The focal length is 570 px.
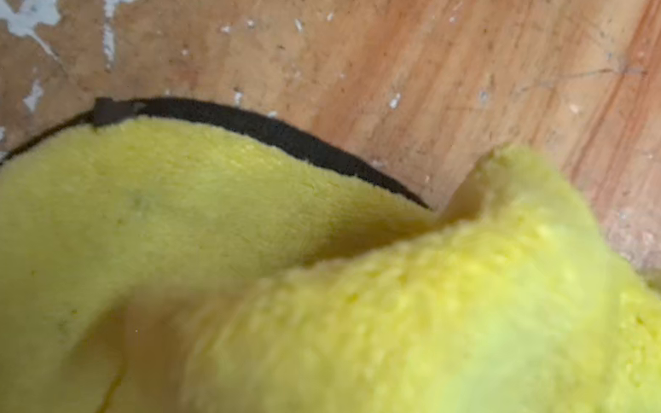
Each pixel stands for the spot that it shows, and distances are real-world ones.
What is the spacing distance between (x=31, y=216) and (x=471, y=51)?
106 mm

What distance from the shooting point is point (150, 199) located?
13.0 cm

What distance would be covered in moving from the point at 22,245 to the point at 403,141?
0.276ft

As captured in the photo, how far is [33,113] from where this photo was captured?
5.53 inches

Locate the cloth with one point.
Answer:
[388, 397]

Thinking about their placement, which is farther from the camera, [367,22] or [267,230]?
[367,22]

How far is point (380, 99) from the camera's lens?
0.143 metres

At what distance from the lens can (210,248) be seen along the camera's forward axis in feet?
0.415

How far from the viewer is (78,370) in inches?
4.79

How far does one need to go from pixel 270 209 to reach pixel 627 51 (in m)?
0.102

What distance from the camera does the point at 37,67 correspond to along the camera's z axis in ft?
0.470

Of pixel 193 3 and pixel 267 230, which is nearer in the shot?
pixel 267 230

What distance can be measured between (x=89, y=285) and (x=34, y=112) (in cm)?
4.1

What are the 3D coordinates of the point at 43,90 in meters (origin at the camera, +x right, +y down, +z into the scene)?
(-0.062, -0.024, 0.142)

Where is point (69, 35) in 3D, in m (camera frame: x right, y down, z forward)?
(-0.058, -0.036, 0.145)

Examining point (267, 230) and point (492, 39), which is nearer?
point (267, 230)

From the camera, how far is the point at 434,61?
0.145m

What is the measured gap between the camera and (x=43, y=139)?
5.46 inches
